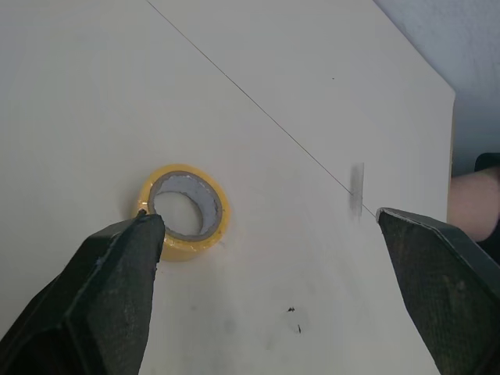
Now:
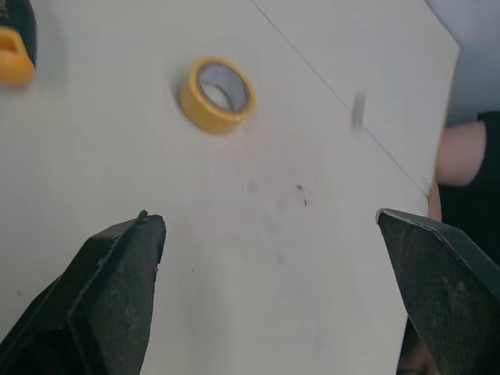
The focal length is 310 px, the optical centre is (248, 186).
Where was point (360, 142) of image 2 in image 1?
[396, 141]
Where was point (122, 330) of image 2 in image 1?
on the gripper
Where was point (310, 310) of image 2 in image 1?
hidden
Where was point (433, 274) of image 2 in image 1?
on the gripper
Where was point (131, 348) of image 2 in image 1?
on the gripper
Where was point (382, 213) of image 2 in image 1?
on the gripper
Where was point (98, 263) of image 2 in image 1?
on the gripper
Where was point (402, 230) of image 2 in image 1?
on the gripper
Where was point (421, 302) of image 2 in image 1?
on the gripper
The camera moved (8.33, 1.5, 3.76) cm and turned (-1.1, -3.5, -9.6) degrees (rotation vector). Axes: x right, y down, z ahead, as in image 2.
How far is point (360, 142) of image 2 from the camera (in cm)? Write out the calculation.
Match in image 1: (396, 141)
Lens distortion: small
Corrected for the turn = (396, 141) rotated by (1.1, 3.5, 9.6) degrees = (426, 161)
Shift in x = 426 − 360 = 66 px
Pixels from centre = 426 − 248 = 178 px
Depth = (focal length × move right − pixels from centre × move ahead) / shift = (310 × 8.33 − 178 × 3.76) / 66 = (2582.3 − 669.28) / 66 = 1913.02 / 66 = 29.0 cm
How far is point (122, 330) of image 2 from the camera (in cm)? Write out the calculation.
Match in image 1: it moves with the camera, so can't triangulate
Depth by eye ≈ 6.6 cm
